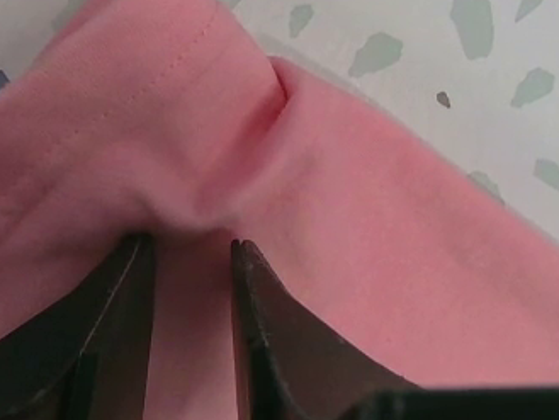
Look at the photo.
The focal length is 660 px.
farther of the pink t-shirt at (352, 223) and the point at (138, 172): The pink t-shirt at (352, 223)
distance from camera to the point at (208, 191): 15 cm
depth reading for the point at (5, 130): 13 cm
